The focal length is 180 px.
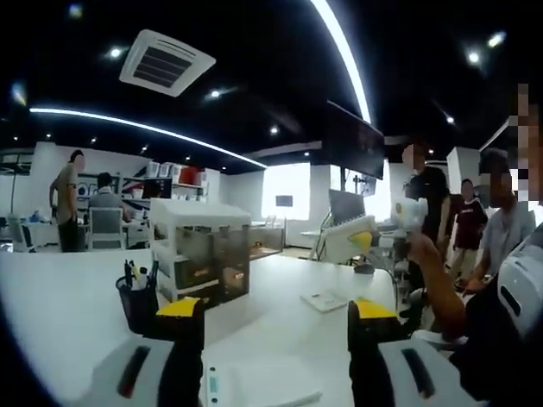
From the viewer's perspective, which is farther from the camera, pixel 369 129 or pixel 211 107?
pixel 211 107

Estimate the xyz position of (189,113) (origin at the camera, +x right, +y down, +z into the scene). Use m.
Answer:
(-1.602, -1.786, 3.003)

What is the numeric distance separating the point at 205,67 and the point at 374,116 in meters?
2.862

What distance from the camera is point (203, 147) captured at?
15.318 feet

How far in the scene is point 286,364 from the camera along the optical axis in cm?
19.8

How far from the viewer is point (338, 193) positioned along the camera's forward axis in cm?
96.9

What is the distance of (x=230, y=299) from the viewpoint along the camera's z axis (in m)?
0.411

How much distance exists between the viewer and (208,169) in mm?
5760

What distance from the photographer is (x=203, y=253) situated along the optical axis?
0.350 metres

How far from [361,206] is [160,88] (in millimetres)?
2457

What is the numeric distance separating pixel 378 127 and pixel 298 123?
168.5 cm

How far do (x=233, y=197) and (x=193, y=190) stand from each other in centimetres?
138.6

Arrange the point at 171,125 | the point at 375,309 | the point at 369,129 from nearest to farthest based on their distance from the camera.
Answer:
the point at 375,309
the point at 369,129
the point at 171,125

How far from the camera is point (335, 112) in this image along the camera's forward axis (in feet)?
2.759

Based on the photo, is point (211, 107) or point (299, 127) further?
point (299, 127)

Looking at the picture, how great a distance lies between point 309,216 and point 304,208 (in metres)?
0.286

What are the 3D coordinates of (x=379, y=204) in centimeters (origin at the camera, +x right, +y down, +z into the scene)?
(266.1, -0.4, 395.0)

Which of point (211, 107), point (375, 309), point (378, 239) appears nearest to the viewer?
point (375, 309)

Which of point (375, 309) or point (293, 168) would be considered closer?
point (375, 309)

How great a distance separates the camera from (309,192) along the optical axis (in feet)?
16.476

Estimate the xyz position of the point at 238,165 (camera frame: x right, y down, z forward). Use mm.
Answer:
(-1094, -1287, 5944)

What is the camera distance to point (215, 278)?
1.226 ft

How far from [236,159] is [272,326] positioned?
561.9 cm
